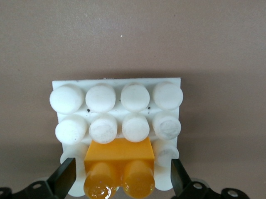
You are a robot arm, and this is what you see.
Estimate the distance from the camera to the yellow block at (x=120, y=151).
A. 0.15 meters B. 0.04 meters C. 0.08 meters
A. 0.15 meters
